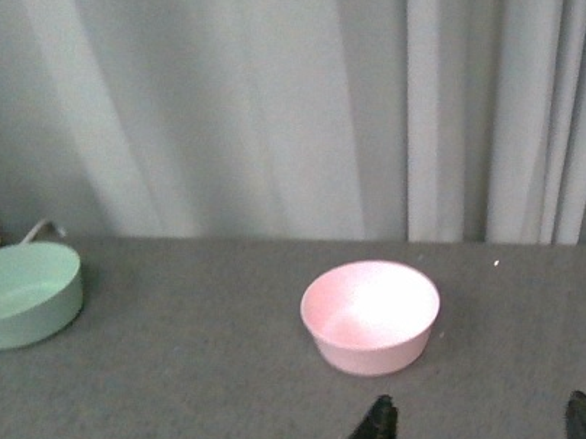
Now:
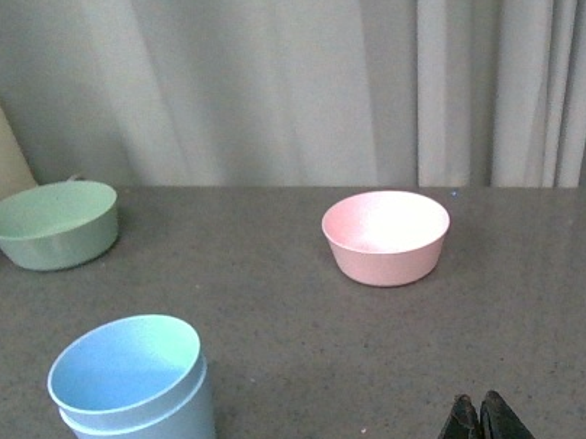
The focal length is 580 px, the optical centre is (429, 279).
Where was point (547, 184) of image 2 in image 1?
[545, 240]
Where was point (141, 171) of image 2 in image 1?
[111, 218]
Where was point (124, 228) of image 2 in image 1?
[89, 293]
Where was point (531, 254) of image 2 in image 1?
[527, 332]
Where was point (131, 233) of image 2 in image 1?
[98, 299]
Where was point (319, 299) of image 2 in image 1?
[298, 390]
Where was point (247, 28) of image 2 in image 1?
[224, 77]
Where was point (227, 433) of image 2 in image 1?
out of view
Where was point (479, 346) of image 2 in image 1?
out of view
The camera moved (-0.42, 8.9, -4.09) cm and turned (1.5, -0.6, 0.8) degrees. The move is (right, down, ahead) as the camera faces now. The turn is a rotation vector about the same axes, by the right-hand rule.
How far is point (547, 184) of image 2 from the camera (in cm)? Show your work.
Match in image 1: (545, 240)
Lens distortion: small
With the camera's turn undone = (545, 240) rotated by (-1.5, 0.6, -0.8) degrees = (551, 254)
Parallax in y = 254 − 184 = 70 px
Pixels from centre = 254 − 279 = -25 px
Depth = (focal length × move down − pixels from centre × move ahead) ÷ parallax = (580 × 8.9 − (-25) × (-4.09)) ÷ 70 = (5162 − 102.25) ÷ 70 = 5059.75 ÷ 70 = 72.3 cm
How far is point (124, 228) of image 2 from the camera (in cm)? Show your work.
Match in image 1: (89, 293)
Lens distortion: small
With the camera's turn undone = (89, 293) rotated by (-1.5, 0.6, -0.8) degrees = (97, 313)
Parallax in y = 313 − 228 = 85 px
Pixels from centre = 313 − 279 = 34 px
Depth = (focal length × move down − pixels from centre × move ahead) ÷ parallax = (580 × 8.9 − 34 × (-4.09)) ÷ 85 = (5162 − (-139.06)) ÷ 85 = 5301.06 ÷ 85 = 62.4 cm
